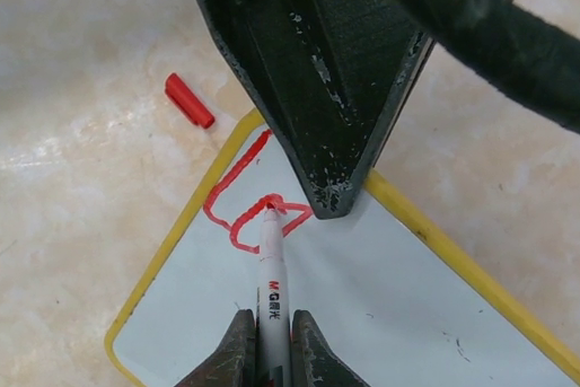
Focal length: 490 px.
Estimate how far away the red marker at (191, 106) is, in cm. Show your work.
True span ≈ 4.2 cm
Opposite edges: (167, 79), (209, 126)
Span in pixels = √((209 − 167)² + (126 − 79)²) = 63 px
Distance = focal length × true span ÷ span in pixels = 490 × 4.2 ÷ 63 = 32.7 cm
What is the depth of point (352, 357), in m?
0.210
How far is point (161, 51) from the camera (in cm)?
34.1
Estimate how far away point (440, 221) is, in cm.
35.2
